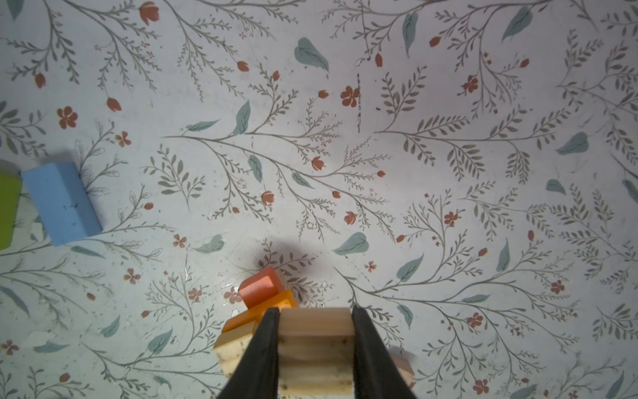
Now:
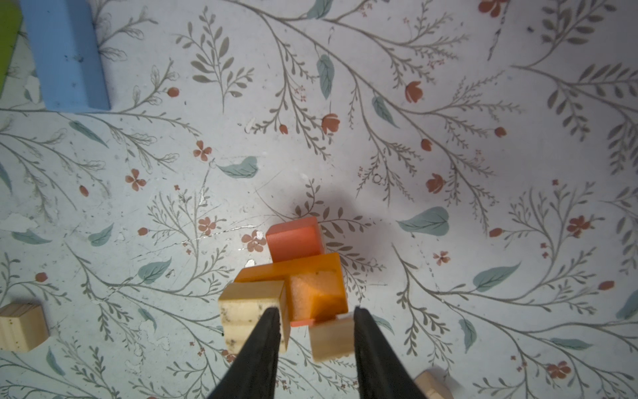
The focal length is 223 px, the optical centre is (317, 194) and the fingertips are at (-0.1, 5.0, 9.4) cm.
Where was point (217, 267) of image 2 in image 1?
[210, 323]
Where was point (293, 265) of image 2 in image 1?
[261, 307]
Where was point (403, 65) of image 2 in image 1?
[305, 148]
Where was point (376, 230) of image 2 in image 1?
[320, 261]
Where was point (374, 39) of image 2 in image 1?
[282, 138]
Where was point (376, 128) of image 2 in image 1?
[300, 192]
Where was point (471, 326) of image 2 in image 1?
[406, 308]
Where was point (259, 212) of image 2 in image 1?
[232, 273]
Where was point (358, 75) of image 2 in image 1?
[278, 162]
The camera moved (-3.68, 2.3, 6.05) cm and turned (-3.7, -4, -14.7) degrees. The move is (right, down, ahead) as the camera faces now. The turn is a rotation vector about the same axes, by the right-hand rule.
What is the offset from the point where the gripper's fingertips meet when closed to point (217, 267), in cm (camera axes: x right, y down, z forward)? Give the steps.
Same point in image 1: (210, 323)
Lens distortion: small, but non-square pixels can throw off triangulation
Depth by eye ≈ 16.8 cm
Right of the camera ≈ -7.5 cm
Down from the camera ≈ 5.1 cm
From the fingertips = (right, down, depth) - fingertips = (-7.5, 5.1, 16.8) - (-0.1, 5.0, 9.4) = (-7.4, 0.1, 7.4) cm
Is that point where the fingertips would close? no
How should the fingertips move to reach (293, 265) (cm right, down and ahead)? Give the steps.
Same point in image 1: (261, 307)
Lens distortion: small
With the camera's turn undone = (261, 307) rotated by (3.7, 4, 14.7) degrees = (255, 273)
Parallax in x = 255 - 293 = -38 px
Pixels from centre = 255 - 317 = -62 px
Depth = (focal length · move right - pixels from centre · move ahead) / parallax = (223 · (-3.68) - (-62) · 6.05) / (-38) = (-820.64 - (-375.1)) / (-38) = -445.54 / (-38) = 11.7 cm
Right of the camera ≈ -1.2 cm
Down from the camera ≈ 3.5 cm
From the fingertips = (right, down, depth) - fingertips = (-1.2, 3.5, 11.7) - (-0.1, 5.0, 9.4) = (-1.1, -1.5, 2.3) cm
Is that point where the fingertips would close? no
